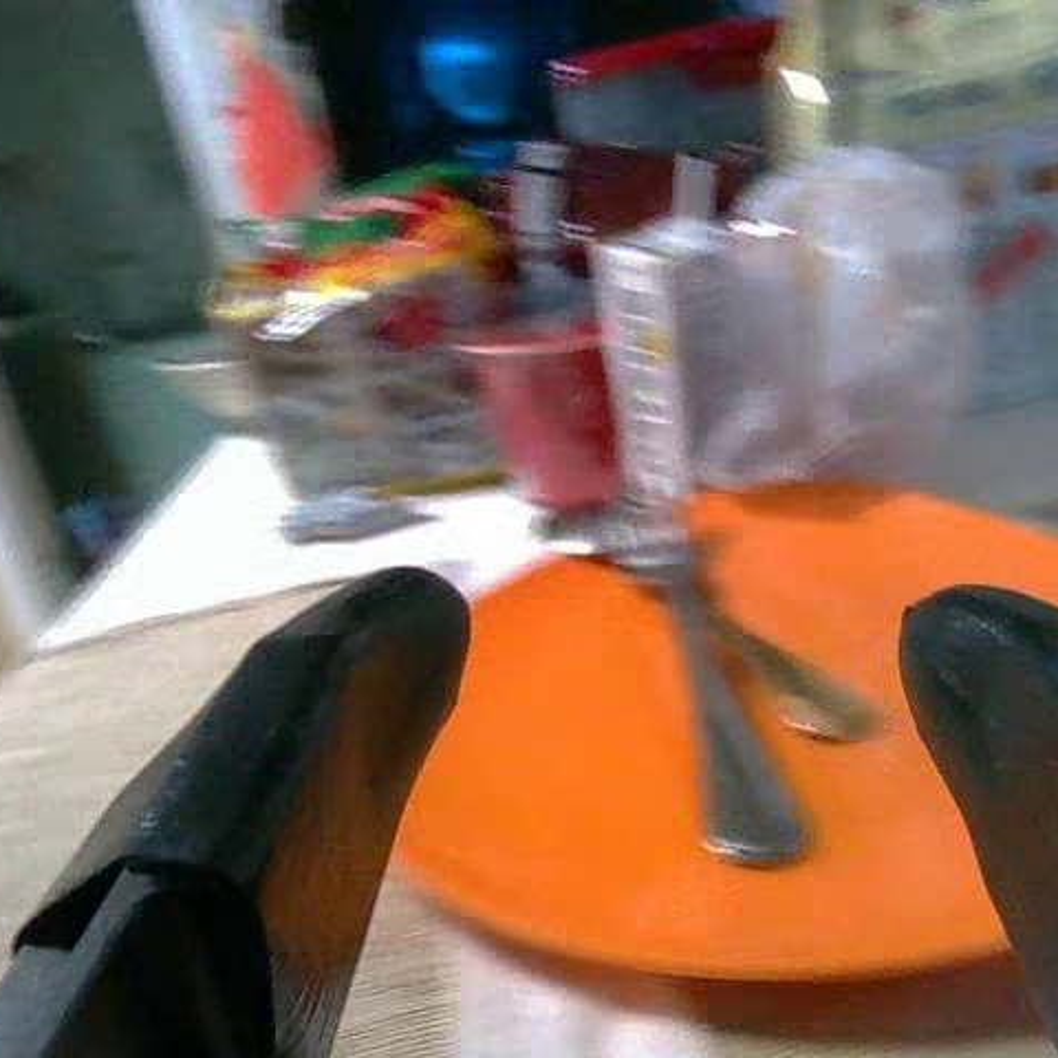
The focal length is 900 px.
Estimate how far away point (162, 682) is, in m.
0.34
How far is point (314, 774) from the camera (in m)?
0.07
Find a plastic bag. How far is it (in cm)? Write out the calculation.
Position in the image: (845, 369)
Endpoints: (825, 148), (838, 474)
Apparent span = sqrt((838 - 825)^2 + (474 - 148)^2) = 326 px
Real span ≈ 11.8 cm
Depth = focal length * real span / apparent span = 900 * 11.8 / 326 = 32.6 cm
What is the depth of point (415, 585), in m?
0.10
